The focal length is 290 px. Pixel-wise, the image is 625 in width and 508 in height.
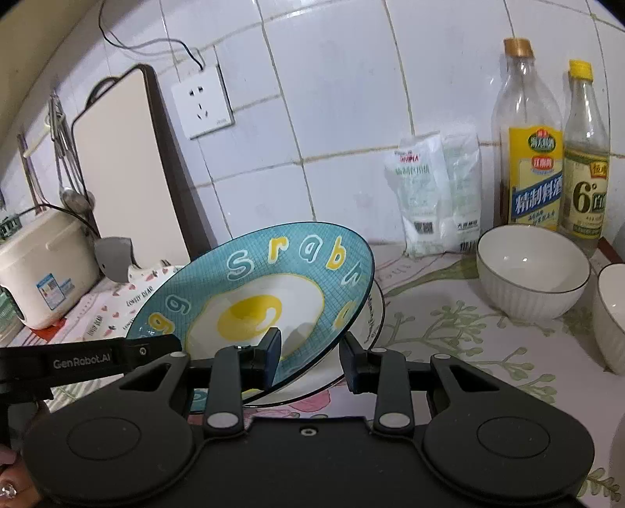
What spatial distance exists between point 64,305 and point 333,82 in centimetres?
64.1

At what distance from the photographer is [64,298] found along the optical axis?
45.3cm

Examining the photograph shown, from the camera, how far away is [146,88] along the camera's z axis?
0.332 meters

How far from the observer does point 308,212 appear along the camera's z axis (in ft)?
1.354

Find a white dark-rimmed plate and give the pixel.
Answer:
[332,375]

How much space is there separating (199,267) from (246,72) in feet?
0.879

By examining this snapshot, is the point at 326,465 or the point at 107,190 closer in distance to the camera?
the point at 326,465

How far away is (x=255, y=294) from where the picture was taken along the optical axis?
218mm

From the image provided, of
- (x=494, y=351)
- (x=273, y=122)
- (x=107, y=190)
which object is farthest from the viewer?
(x=107, y=190)

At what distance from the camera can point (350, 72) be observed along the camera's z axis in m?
0.284

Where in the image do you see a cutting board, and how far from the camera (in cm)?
[129,176], 41.5 cm

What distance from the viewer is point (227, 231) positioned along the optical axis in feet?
1.557

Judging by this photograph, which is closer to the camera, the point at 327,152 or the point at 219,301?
the point at 219,301

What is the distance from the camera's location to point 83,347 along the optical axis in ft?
0.343

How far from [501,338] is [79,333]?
1.962 feet

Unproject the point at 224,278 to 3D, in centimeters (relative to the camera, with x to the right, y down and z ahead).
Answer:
(-6.9, 0.6, 23.6)

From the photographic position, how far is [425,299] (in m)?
0.279

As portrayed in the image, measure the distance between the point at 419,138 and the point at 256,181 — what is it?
23.3cm

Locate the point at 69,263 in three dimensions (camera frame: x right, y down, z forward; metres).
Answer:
(-0.509, -0.015, 0.470)

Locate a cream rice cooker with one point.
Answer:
(43, 266)
